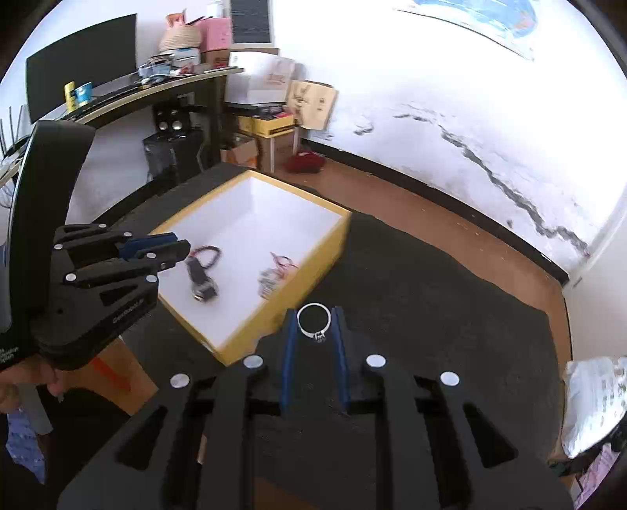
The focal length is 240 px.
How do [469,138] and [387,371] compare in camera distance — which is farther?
[469,138]

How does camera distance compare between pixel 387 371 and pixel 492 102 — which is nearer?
pixel 387 371

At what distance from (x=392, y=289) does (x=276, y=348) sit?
1.277 ft

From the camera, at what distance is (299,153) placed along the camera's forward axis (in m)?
1.613

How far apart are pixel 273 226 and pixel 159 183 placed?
113.3 cm

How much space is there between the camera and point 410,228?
130.6cm

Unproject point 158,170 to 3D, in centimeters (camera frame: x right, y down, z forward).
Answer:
(-89.3, -49.2, 109.3)

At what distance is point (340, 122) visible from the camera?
5.027 feet

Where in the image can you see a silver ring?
(314, 319)

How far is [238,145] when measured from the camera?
1.311m

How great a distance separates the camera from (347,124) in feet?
4.978

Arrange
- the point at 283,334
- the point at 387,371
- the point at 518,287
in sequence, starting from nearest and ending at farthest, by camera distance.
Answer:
the point at 387,371 < the point at 283,334 < the point at 518,287

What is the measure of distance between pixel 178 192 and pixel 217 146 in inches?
21.86

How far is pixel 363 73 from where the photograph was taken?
47.44 inches

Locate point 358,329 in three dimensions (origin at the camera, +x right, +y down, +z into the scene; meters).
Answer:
(0.071, 0.120, 0.382)

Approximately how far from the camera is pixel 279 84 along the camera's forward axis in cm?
125.4

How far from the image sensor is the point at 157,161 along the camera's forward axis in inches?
41.09

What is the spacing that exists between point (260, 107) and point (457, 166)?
126.2cm
